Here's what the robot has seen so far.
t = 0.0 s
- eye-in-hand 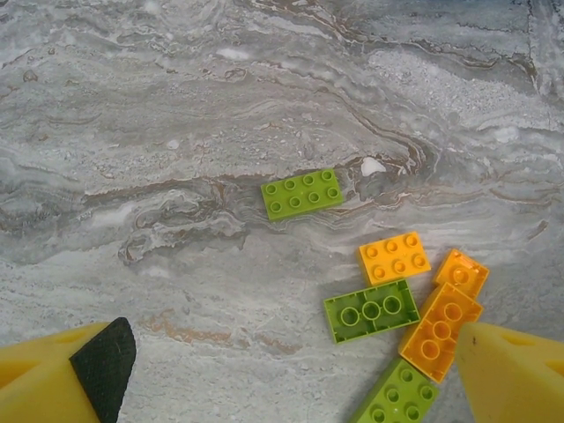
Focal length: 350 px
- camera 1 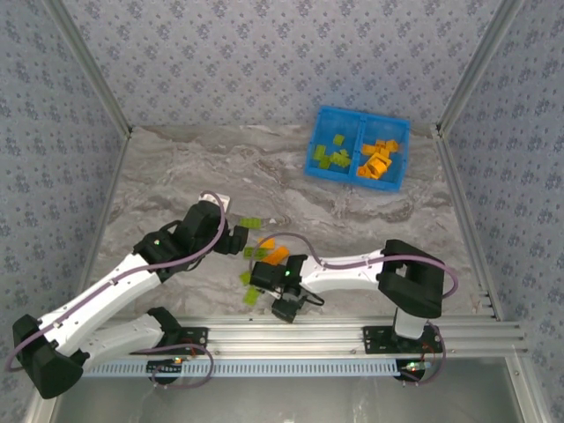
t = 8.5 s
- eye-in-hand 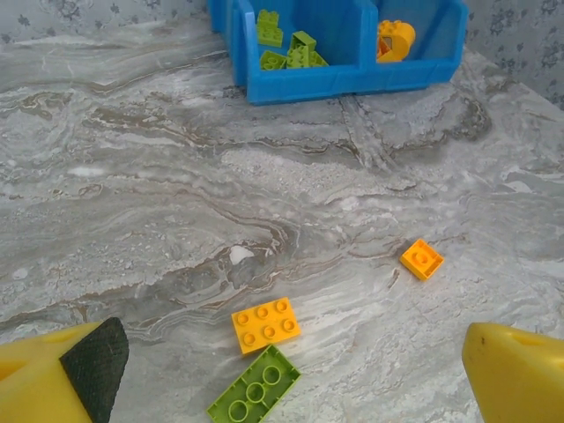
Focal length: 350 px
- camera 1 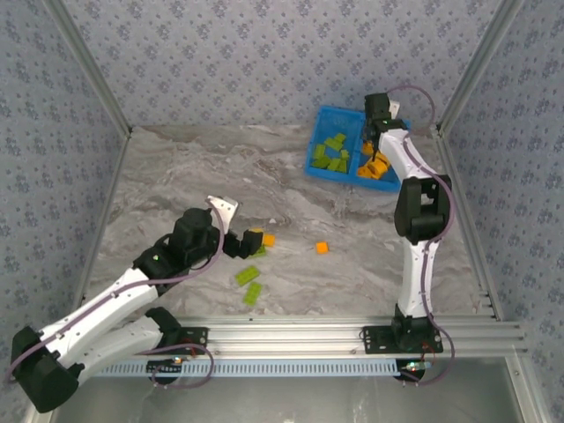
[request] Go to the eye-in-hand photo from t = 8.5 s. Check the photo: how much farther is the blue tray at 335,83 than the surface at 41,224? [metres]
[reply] Close to 0.125m.
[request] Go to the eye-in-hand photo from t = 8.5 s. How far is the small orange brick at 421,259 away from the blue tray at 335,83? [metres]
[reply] Around 0.238m, point to point.
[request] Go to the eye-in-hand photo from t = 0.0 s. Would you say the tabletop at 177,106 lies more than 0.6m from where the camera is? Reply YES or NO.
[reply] NO
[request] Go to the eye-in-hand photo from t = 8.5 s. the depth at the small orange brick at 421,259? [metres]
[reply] It's roughly 0.339m from the lens.
